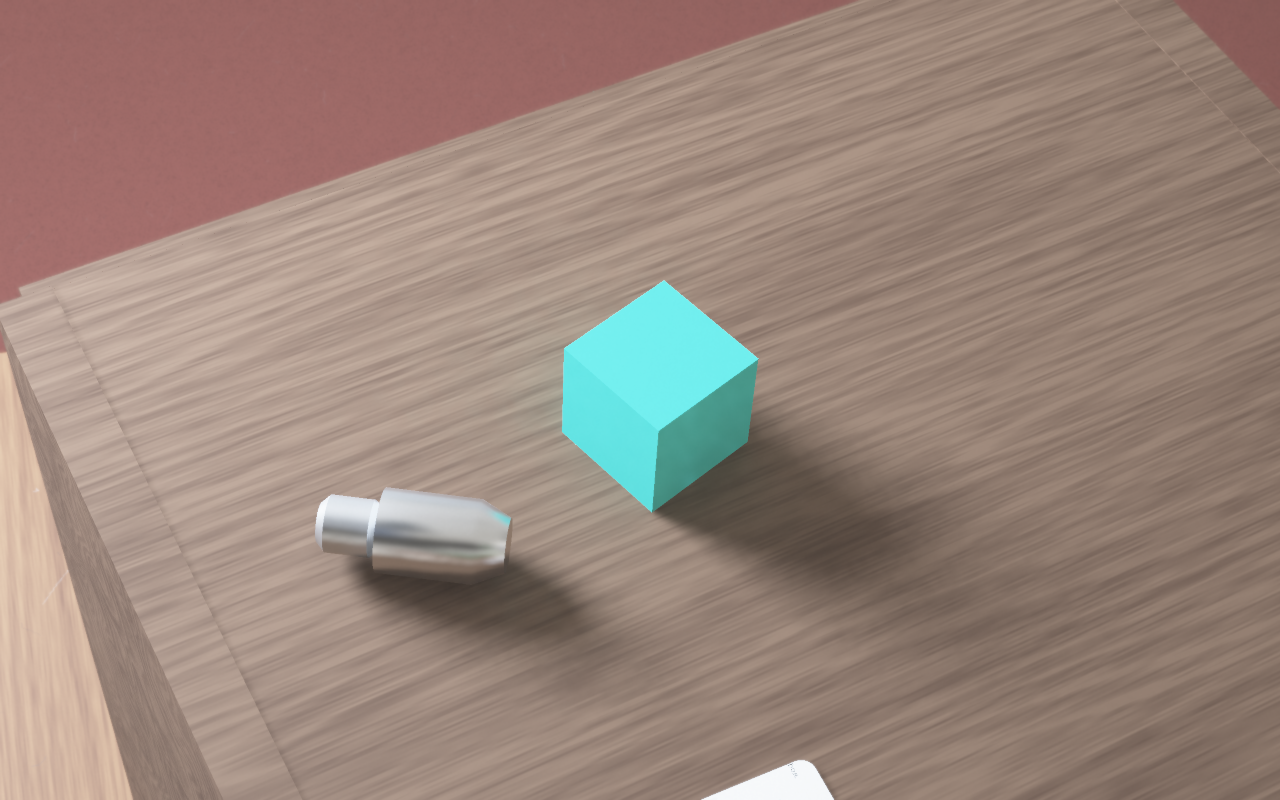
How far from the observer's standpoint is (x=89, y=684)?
78.4 centimetres

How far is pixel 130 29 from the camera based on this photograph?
192.7 centimetres

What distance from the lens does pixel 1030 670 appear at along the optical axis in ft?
1.647

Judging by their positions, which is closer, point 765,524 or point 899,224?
point 765,524

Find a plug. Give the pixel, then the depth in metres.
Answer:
[418, 534], 0.496 metres

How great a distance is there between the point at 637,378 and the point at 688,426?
1.6 cm

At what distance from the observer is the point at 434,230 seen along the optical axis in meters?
0.576

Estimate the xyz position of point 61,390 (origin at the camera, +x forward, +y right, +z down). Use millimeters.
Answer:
(539, -138, -2)

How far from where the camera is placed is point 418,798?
18.74 inches

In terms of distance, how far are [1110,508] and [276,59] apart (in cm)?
147.7

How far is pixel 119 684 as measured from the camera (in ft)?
2.045

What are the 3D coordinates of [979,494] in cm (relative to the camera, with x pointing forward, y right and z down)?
(53.1, 8.0, 2.2)

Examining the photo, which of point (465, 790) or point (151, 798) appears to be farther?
point (151, 798)

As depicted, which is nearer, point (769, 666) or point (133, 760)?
point (769, 666)

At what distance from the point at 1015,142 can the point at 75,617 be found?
1.273 feet

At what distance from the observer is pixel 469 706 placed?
0.490 metres

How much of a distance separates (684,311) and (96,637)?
0.220m

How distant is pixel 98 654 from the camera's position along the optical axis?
0.656 m
